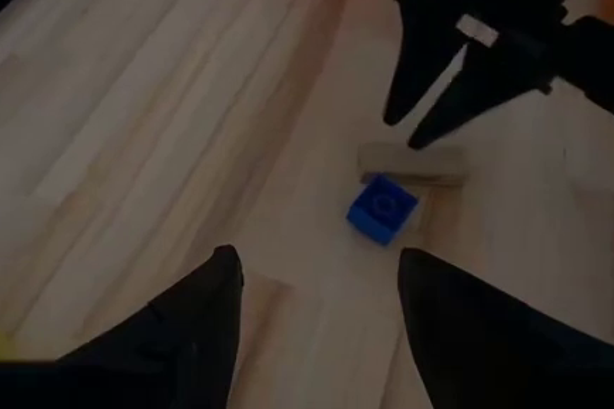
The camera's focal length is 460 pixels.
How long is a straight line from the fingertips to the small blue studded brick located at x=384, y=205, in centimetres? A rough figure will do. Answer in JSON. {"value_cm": 19}
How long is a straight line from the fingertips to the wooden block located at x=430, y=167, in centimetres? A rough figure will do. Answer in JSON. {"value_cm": 25}
